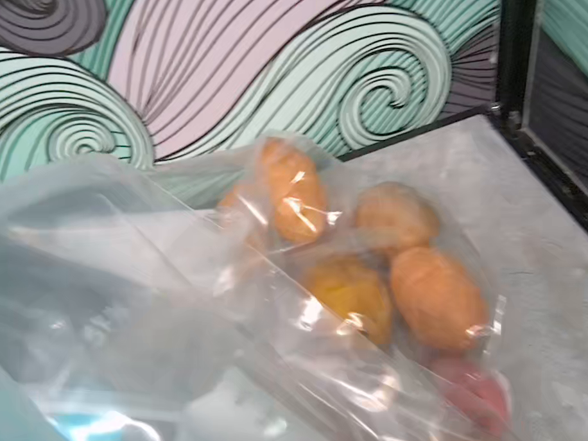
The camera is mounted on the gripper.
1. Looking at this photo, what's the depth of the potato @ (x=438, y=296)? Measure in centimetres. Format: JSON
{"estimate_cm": 30.6}
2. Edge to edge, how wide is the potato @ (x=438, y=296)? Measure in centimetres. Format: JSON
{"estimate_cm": 5.9}
